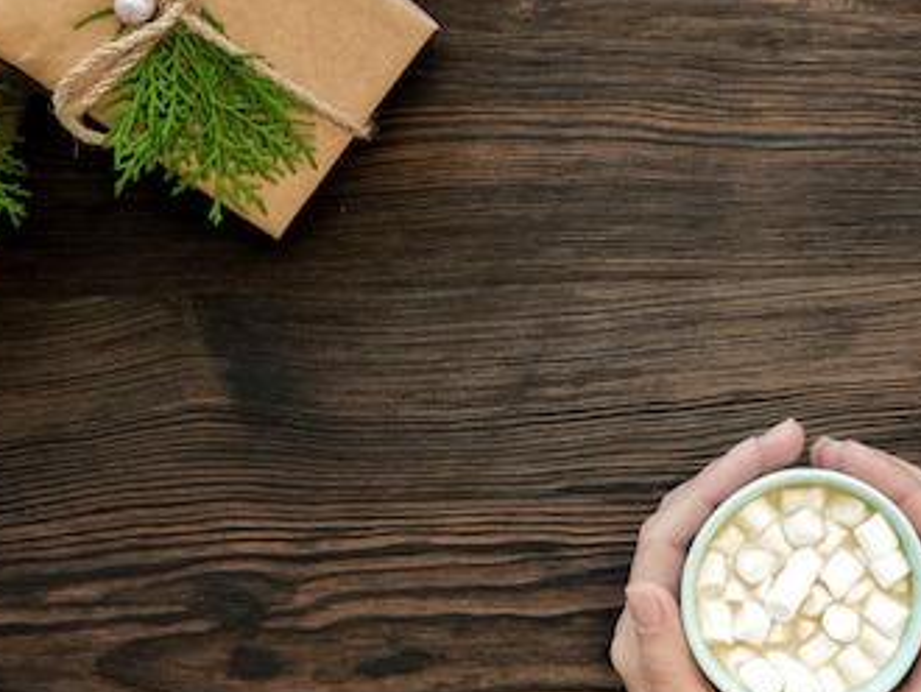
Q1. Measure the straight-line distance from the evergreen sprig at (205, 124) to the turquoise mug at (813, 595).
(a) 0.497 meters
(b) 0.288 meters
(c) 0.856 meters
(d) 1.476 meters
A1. (b) 0.288 meters

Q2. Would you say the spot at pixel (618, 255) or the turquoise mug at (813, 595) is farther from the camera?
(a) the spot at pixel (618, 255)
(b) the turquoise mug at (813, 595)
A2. (a) the spot at pixel (618, 255)

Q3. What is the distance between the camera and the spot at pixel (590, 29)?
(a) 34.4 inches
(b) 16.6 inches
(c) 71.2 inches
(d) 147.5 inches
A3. (a) 34.4 inches

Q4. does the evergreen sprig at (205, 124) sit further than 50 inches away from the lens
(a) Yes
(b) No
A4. (b) No

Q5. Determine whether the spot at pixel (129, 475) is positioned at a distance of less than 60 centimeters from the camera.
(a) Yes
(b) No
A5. (b) No

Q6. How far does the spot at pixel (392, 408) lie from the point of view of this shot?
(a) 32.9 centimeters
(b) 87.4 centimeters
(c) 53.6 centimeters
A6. (b) 87.4 centimeters

